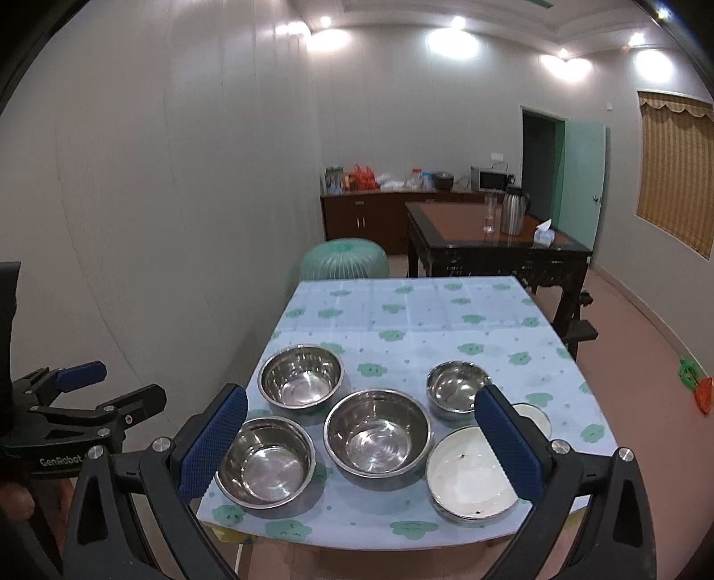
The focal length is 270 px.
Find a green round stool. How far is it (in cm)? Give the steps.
Location: (346, 258)
Edge pixels: (302, 260), (386, 257)
Span in pixels = sqrt((386 - 302)^2 + (260 - 257)^2) = 84 px
Physical span ≈ 51.2 cm
Distance = focal length * physical span / span in pixels = 270 * 51.2 / 84 = 164.6 cm
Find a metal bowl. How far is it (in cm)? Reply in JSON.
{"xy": [378, 433], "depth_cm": 46.1}
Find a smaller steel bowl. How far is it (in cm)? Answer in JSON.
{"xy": [301, 375], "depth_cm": 59.3}
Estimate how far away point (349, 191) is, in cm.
289.8
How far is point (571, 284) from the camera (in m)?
1.193
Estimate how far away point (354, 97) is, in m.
2.503
